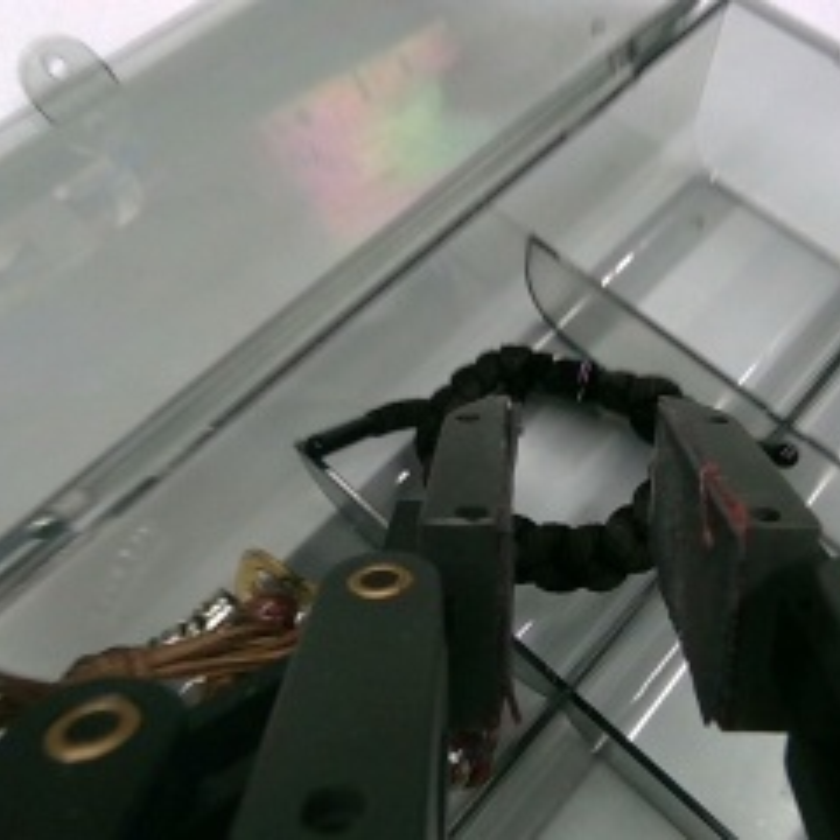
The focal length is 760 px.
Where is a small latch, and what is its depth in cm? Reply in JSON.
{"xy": [71, 78], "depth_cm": 19.4}
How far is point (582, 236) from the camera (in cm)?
17.1
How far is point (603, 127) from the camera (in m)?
0.142
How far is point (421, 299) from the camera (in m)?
0.131
